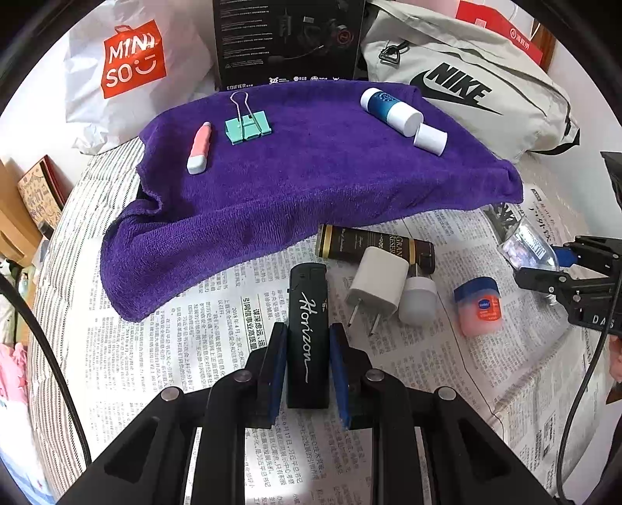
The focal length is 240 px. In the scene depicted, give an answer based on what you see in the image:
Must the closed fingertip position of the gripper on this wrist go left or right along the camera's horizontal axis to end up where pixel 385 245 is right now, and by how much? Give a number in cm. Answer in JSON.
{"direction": "right", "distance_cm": 4.9}

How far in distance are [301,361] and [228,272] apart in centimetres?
7.0

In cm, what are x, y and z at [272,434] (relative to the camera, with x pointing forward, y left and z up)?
(9.7, 1.7, -8.1)

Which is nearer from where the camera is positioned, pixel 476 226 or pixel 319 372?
pixel 319 372

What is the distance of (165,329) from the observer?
0.121 m

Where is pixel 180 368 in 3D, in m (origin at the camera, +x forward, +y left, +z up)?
(0.111, 0.071, -0.055)

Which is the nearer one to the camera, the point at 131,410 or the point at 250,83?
the point at 131,410

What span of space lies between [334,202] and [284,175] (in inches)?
2.61

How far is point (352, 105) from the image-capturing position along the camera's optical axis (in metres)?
0.250

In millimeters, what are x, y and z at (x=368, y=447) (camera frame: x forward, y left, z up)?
(93, -31, -89)

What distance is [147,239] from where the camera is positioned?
10.7cm

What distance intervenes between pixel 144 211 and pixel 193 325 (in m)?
0.076

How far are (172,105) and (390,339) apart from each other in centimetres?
35.5

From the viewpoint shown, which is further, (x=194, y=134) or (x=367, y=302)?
(x=194, y=134)

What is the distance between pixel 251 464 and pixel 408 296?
119 millimetres

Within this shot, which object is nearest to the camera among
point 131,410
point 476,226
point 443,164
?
point 131,410

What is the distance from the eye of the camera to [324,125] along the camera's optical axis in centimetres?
22.2

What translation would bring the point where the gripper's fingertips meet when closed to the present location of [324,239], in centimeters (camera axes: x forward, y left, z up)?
(1.3, -1.1, 5.3)

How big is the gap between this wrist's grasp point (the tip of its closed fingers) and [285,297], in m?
0.023

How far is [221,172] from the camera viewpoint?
179mm

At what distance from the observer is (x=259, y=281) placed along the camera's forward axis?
0.140 metres

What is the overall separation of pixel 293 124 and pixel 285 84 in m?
0.065

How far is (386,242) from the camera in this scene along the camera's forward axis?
143 millimetres

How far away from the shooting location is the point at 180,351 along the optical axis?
0.381 ft

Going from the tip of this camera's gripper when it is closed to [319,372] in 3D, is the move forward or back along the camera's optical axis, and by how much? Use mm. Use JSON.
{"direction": "back", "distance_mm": 25}

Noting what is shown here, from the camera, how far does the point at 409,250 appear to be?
0.463ft

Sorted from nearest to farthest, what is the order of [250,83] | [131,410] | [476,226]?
[131,410] < [476,226] < [250,83]
